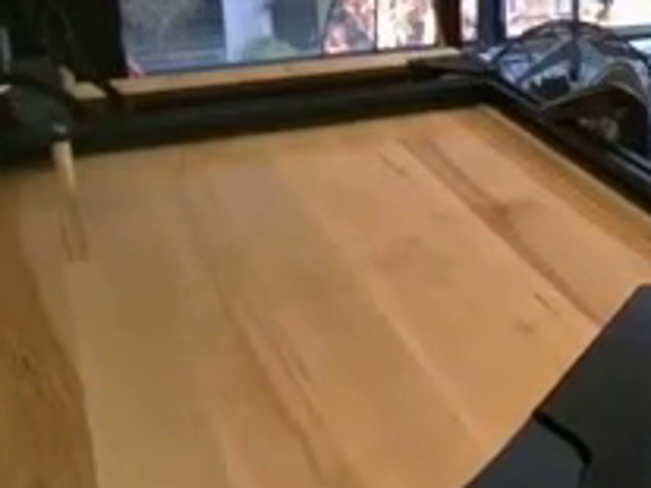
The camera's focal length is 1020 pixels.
The camera is separated from point (290, 316) by 52.0 cm.
The camera's distance to point (463, 206) comes out to 62.8 cm.
By my estimate, point (202, 266) is 58.0 cm from the camera.
From the lens, point (479, 133) is about 74.9 cm away.
Comparing how far point (80, 80) and point (627, 247) are from the camera, the farther is point (80, 80).
The range from the camera to point (520, 177) is 66.5 cm.
